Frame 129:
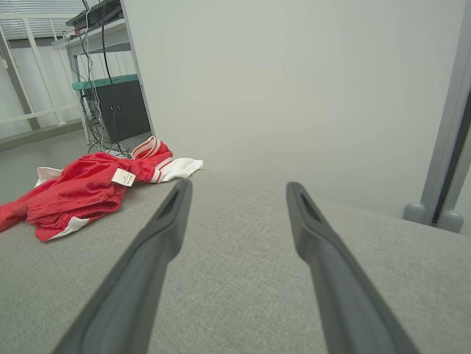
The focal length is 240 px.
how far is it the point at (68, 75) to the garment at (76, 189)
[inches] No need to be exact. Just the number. 107
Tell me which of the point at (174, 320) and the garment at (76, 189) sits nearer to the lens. point at (174, 320)
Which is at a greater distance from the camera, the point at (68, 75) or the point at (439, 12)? point at (68, 75)
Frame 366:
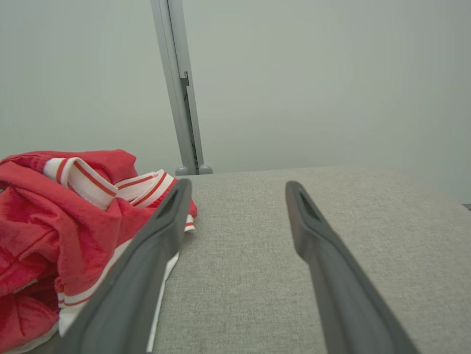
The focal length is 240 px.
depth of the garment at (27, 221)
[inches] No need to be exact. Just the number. 6
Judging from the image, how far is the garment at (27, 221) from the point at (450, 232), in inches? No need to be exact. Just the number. 15
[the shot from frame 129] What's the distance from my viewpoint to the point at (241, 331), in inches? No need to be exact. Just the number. 7
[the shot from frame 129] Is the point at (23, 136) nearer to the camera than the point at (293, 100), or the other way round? point at (293, 100)
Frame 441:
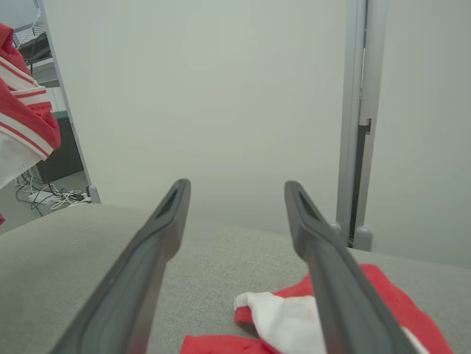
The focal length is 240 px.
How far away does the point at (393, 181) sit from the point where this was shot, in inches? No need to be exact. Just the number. 20
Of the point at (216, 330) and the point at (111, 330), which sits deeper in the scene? point at (216, 330)
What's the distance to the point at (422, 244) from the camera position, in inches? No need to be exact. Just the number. 20
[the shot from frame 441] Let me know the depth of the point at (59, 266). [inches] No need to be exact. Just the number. 13
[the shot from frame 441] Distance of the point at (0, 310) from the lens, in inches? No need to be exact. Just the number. 10
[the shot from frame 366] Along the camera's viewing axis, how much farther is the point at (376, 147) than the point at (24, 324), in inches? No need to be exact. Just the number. 20
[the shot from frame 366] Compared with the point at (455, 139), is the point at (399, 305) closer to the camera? Yes.
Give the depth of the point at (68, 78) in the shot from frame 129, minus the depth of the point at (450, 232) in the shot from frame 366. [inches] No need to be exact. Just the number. 84
